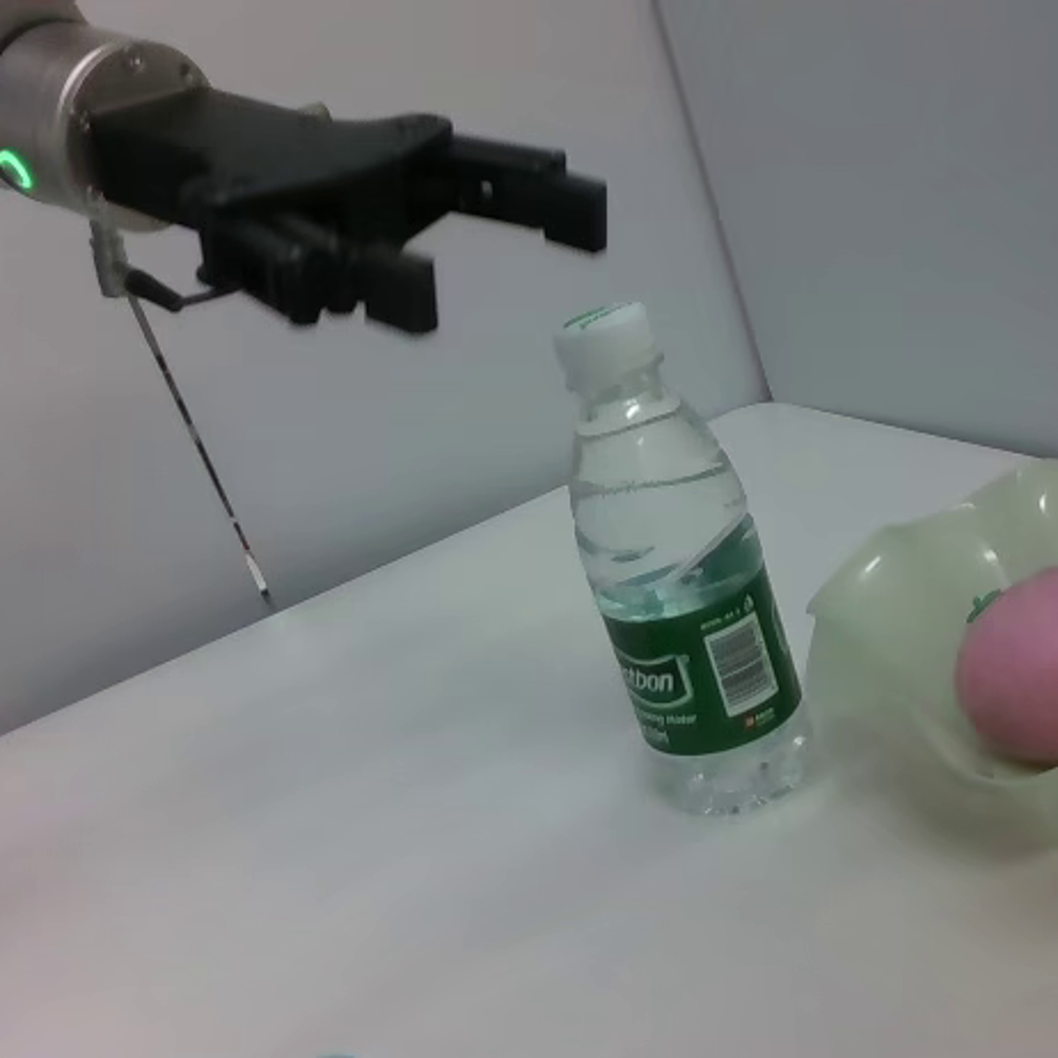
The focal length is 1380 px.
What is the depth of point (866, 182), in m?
0.735
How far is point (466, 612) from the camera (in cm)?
73.6
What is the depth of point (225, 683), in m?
0.742
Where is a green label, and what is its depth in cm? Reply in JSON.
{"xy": [708, 674], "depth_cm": 45.9}
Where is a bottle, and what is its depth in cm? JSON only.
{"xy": [667, 532], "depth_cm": 44.6}
